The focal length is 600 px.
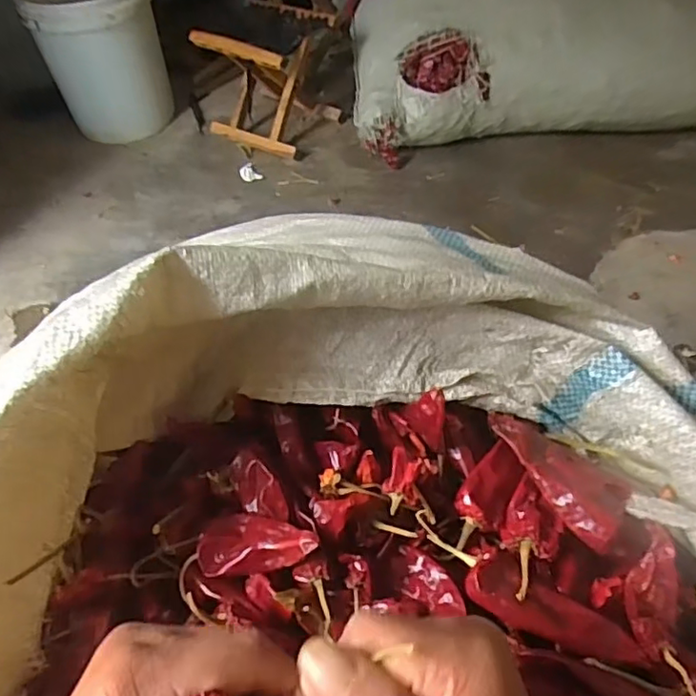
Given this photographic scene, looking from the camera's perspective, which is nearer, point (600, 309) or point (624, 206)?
point (600, 309)

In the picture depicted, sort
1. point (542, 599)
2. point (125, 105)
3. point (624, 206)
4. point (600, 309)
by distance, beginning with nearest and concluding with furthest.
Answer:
point (542, 599), point (600, 309), point (624, 206), point (125, 105)

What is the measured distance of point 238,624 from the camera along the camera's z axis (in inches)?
11.49

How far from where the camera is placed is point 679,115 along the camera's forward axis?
1.416 meters

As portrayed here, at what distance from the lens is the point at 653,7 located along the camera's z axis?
1317mm

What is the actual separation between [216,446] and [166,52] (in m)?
1.492

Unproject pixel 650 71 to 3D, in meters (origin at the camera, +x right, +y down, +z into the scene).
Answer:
(0.703, -0.641, 1.382)

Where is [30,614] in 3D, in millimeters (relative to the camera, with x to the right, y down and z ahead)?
(-177, 149, 332)

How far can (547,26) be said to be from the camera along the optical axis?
1333mm

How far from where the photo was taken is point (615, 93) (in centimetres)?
140.5

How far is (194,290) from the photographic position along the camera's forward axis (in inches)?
12.26

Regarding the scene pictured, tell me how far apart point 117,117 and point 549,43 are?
107.0 centimetres

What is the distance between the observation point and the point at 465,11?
4.568 ft

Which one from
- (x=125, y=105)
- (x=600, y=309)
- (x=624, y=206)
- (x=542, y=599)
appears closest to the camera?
(x=542, y=599)

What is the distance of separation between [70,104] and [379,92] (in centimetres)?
79.6

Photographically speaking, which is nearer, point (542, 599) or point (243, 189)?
point (542, 599)

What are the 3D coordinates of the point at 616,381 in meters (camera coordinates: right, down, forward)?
(0.162, 0.020, 0.359)

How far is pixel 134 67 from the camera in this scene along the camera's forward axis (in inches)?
58.01

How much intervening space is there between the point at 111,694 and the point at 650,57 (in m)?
1.605

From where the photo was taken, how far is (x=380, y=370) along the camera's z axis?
0.372 meters

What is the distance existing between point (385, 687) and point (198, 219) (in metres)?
1.268

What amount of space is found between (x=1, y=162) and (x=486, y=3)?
1335mm

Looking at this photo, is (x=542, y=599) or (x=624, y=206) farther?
(x=624, y=206)
